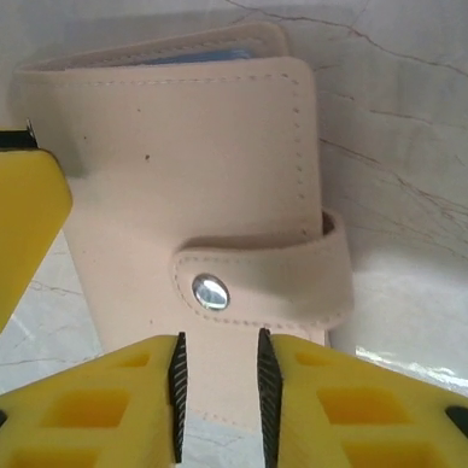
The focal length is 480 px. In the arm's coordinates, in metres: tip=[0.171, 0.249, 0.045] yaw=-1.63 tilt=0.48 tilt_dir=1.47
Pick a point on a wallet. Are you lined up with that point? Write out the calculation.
Wallet: pixel (183, 167)
Going straight down, the gripper lands at: (257, 305)
Gap right in the image ≈ -0.019 m
Gap up in the image ≈ 0.030 m
Image right, in the arm's axes = (cos(yaw), sin(yaw)) = (cos(-1.63), sin(-1.63)) = (-0.059, -0.998)
Image up, in the arm's axes = (-sin(yaw), cos(yaw)) = (0.998, -0.059)
Move = gap right · image right + gap up · image up = -0.019 · (-0.059, -0.998) + 0.030 · (0.998, -0.059) = (0.031, 0.017) m
Goal = tip + move = (0.171, 0.249) + (0.031, 0.017) = (0.202, 0.266) m
Distance to move = √(0.031² + 0.017²) = 0.035 m
Lined up (within 0.02 m)? 0.035 ≥ 0.02, so no
